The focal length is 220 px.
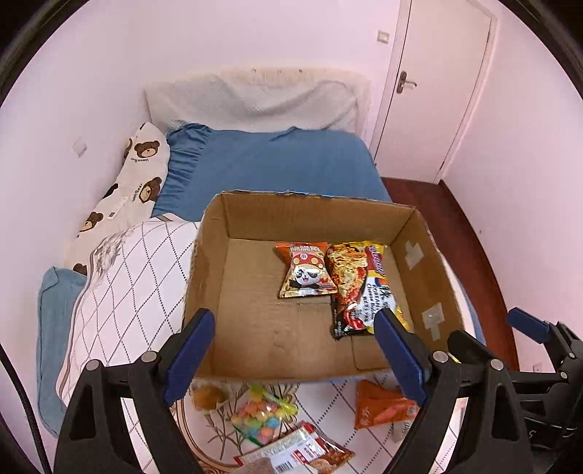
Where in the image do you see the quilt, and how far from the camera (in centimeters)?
(127, 269), 34.7 centimeters

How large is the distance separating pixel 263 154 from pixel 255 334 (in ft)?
3.568

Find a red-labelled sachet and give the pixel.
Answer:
(310, 448)

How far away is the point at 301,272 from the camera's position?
32.4cm

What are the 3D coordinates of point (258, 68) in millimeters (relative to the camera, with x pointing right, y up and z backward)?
(-206, 1073, -1041)

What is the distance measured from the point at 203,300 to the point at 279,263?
14.7 cm

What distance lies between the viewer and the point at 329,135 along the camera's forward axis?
1.316 meters

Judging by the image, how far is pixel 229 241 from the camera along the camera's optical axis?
382mm

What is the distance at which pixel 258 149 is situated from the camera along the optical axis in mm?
1196

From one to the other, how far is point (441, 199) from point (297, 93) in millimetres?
1573

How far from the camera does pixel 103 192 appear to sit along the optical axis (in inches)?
33.63

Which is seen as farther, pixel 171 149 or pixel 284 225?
pixel 171 149

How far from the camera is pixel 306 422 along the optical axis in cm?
24.1

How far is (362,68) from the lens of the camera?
3.517ft

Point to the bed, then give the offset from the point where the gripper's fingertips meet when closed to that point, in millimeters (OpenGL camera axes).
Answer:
(276, 160), offset (-86, 488, -1008)

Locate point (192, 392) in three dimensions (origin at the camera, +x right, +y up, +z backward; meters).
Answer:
(-0.148, -0.215, -0.254)

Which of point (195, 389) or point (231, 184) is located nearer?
point (195, 389)

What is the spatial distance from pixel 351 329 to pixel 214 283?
8.10 inches

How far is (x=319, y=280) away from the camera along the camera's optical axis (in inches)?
12.78

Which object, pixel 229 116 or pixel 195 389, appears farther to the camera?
pixel 229 116
